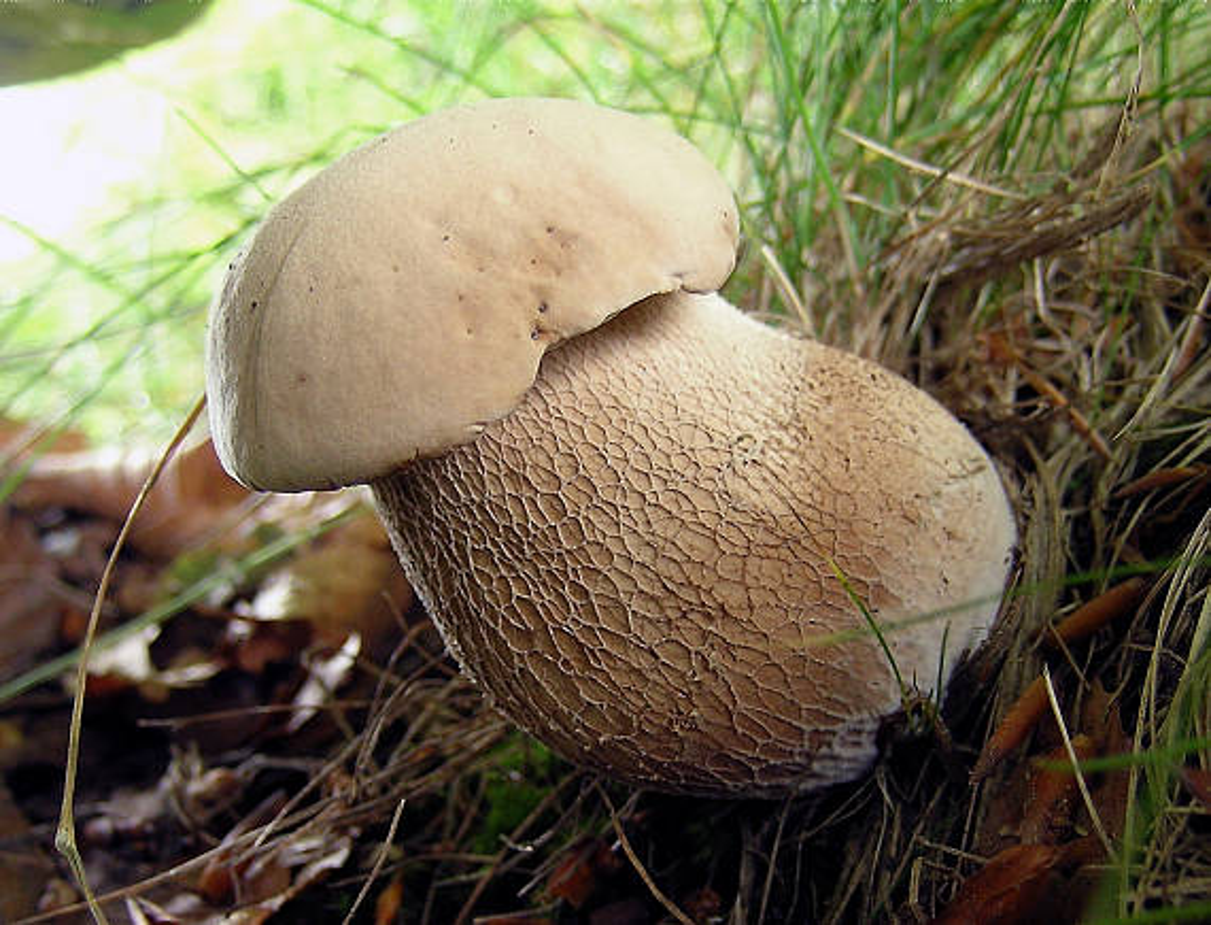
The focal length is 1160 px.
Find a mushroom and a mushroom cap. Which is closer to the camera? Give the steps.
Mushroom: at (608, 451), depth: about 17.5 cm
Mushroom cap: at (445, 281), depth: about 15.5 cm
Comparison: 15.5 < 17.5
Answer: mushroom cap
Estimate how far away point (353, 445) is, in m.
0.154
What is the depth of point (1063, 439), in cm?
22.8
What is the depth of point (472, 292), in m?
0.156
